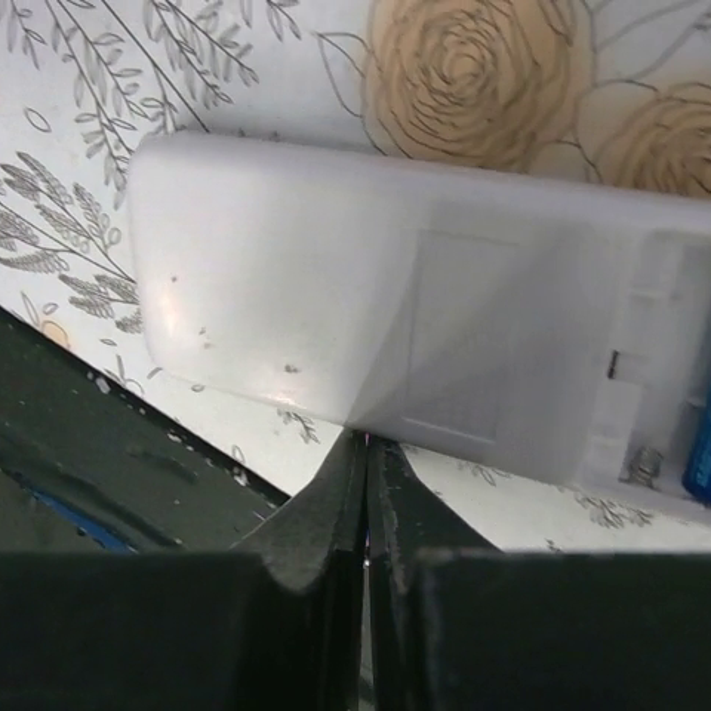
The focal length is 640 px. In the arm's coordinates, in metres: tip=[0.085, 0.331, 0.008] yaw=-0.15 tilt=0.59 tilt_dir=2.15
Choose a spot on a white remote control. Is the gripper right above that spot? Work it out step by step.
White remote control: pixel (390, 304)
Going straight down, the gripper lands at: (374, 433)
Offset right in the picture ≈ 0.011 m
Offset up in the picture ≈ 0.040 m
Picture right, in the arm's axes = (cos(yaw), sin(yaw)) = (cos(-0.15), sin(-0.15)) = (0.989, -0.149)
Picture up, in the arm's axes = (-sin(yaw), cos(yaw)) = (0.149, 0.989)
Move = offset right × picture right + offset up × picture up = 0.011 × (0.989, -0.149) + 0.040 × (0.149, 0.989) = (0.017, 0.038) m
New position = tip + move = (0.085, 0.331) + (0.017, 0.038) = (0.102, 0.369) m
Length of the move = √(0.017² + 0.038²) = 0.042 m
Lined up (within 0.02 m)? 0.042 ≥ 0.02, so no
